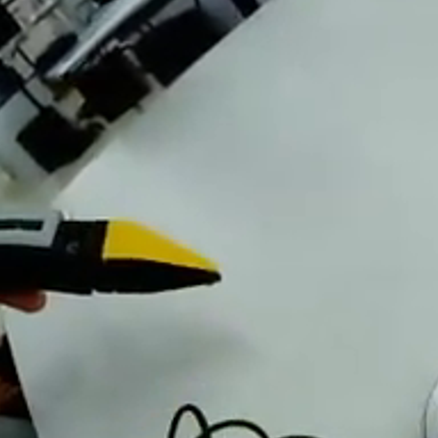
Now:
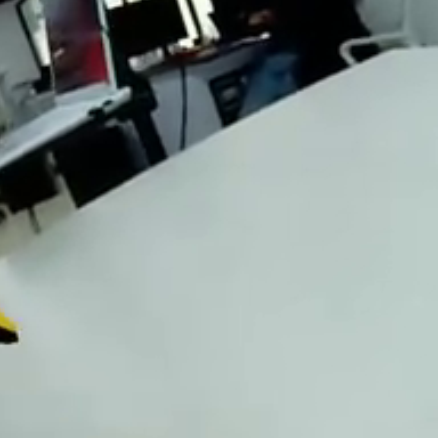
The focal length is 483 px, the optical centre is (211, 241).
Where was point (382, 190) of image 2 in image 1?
out of view
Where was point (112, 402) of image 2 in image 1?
[296, 239]
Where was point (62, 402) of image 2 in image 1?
[233, 256]
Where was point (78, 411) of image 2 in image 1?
[256, 260]
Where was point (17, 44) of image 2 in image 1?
out of view
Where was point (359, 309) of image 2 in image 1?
out of view
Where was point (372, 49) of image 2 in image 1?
out of view
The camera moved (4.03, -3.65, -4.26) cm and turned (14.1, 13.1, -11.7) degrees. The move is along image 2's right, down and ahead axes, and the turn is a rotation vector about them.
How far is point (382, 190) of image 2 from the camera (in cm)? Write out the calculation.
In image 1: out of view, so can't triangulate
Depth ~ 41.0 cm
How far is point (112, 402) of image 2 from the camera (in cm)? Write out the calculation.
In image 1: (296, 239)
Lens distortion: too large to triangulate
Depth ~ 27.3 cm
